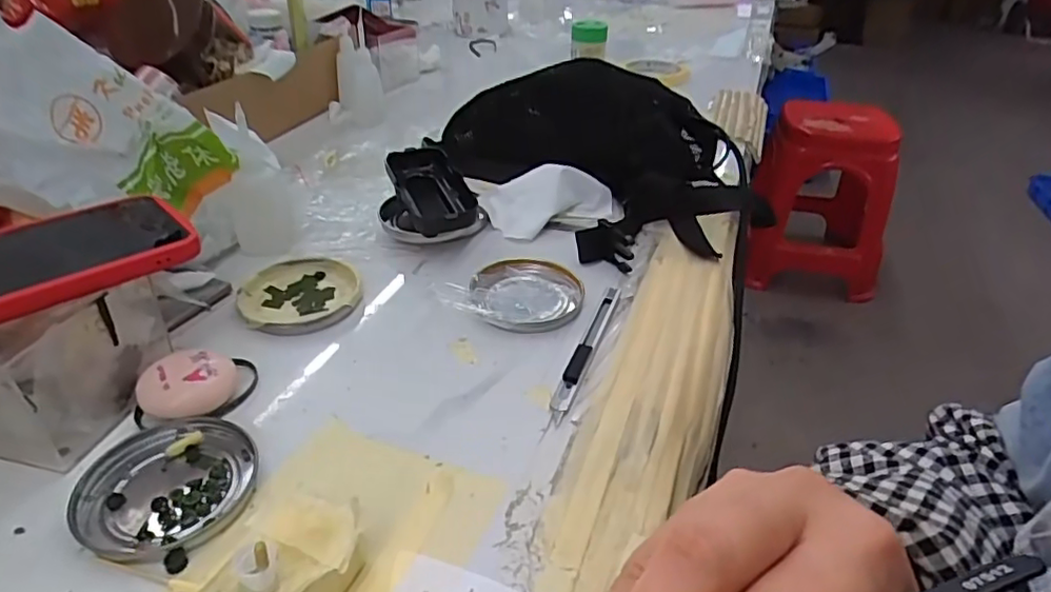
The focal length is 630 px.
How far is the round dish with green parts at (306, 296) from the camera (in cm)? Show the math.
Edges: (237, 309), (362, 283)
True size across the line of sight ≈ 8.9 cm
Apparent size = √((362 - 237)² + (309 - 283)²) = 128 px
Depth = focal length · true size / apparent size = 630 · 8.9 / 128 = 43.8 cm
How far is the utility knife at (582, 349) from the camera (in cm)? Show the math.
Edges: (615, 287), (553, 418)
True size across the line of sight ≈ 9.3 cm
Apparent size = √((615 - 553)² + (418 - 287)²) = 145 px
Depth = focal length · true size / apparent size = 630 · 9.3 / 145 = 40.4 cm
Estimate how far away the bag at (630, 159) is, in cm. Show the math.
Edges: (489, 88), (719, 256)
True size across the line of sight ≈ 25.8 cm
Apparent size = √((719 - 489)² + (256 - 88)²) = 285 px
Depth = focal length · true size / apparent size = 630 · 25.8 / 285 = 57.0 cm
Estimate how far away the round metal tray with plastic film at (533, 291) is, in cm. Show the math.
Edges: (468, 294), (585, 294)
True size across the line of sight ≈ 8.2 cm
Apparent size = 585 - 468 = 117 px
Depth = focal length · true size / apparent size = 630 · 8.2 / 117 = 44.2 cm
